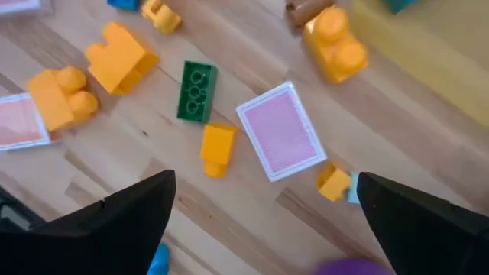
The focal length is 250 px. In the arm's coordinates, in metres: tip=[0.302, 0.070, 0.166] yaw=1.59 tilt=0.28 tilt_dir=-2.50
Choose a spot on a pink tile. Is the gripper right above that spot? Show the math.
Pink tile: pixel (282, 130)
Where the gripper would land: (279, 136)
Error right in the image ≈ 0.003 m
Error up in the image ≈ 0.007 m
Image right, in the arm's axes = (cos(yaw), sin(yaw)) = (cos(1.59), sin(1.59)) = (-0.019, 1.000)
Image up, in the arm's axes = (-sin(yaw), cos(yaw)) = (-1.000, -0.019)
Move = error right × image right + error up × image up = 0.003 × (-0.019, 1.000) + 0.007 × (-1.000, -0.019) = (-0.007, 0.003) m
New position = tip + move = (0.302, 0.070) + (-0.007, 0.003) = (0.295, 0.073) m
Length of the move = √((-0.007)² + 0.003²) = 0.008 m
Lined up (within 0.02 m)? 0.008 < 0.02, so yes
